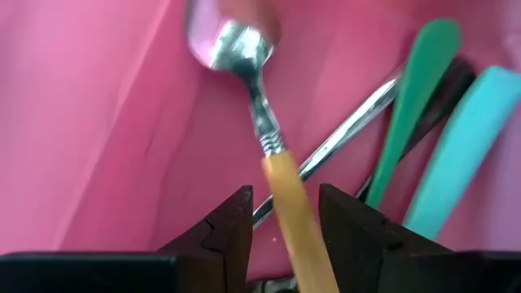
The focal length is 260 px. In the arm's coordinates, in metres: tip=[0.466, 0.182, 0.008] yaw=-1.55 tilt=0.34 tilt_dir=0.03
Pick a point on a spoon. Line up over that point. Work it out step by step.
Spoon: at (244, 73)
Going straight down, the gripper lands at: (286, 194)
Gap right in the image ≈ -0.018 m
Gap up in the image ≈ 0.051 m
Image right, in the arm's axes = (cos(yaw), sin(yaw)) = (cos(-1.55), sin(-1.55)) = (0.021, -1.000)
Image up, in the arm's axes = (-sin(yaw), cos(yaw)) = (1.000, 0.021)
Move = gap right × image right + gap up × image up = -0.018 × (0.021, -1.000) + 0.051 × (1.000, 0.021) = (0.051, 0.019) m
Goal = tip + move = (0.466, 0.182) + (0.051, 0.019) = (0.517, 0.201) m
Distance to move = √(0.051² + 0.019²) = 0.054 m
Lined up already (within 0.02 m)? 0.054 ≥ 0.02, so no
